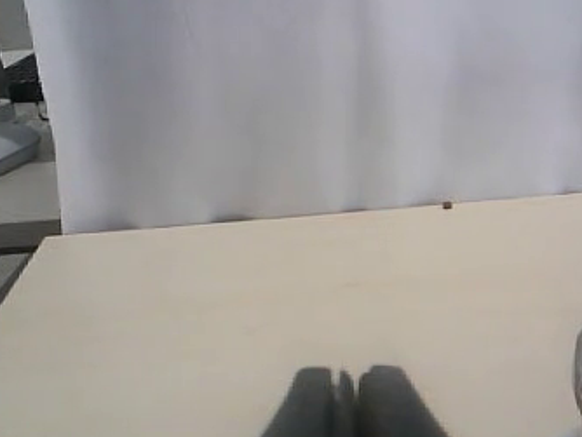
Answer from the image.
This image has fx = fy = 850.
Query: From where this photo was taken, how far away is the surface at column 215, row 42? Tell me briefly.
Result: The surface at column 215, row 42 lies at roughly 0.653 meters from the camera.
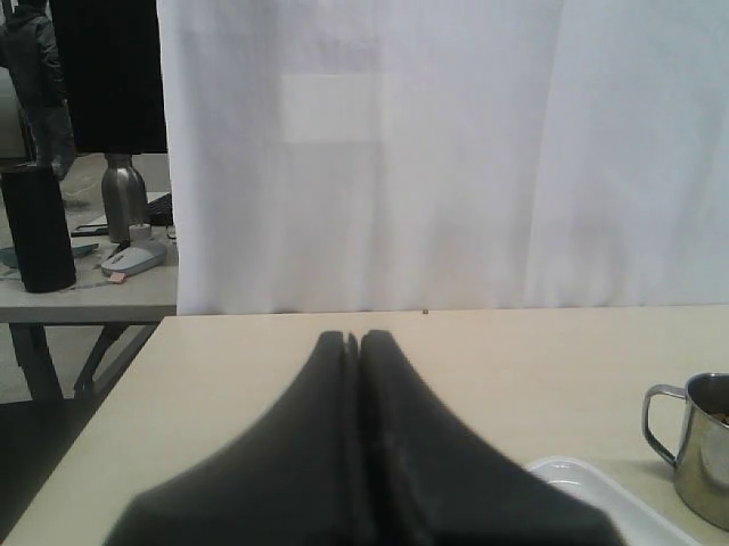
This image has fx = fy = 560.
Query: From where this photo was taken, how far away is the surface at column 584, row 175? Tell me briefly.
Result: The surface at column 584, row 175 lies at roughly 0.649 meters from the camera.
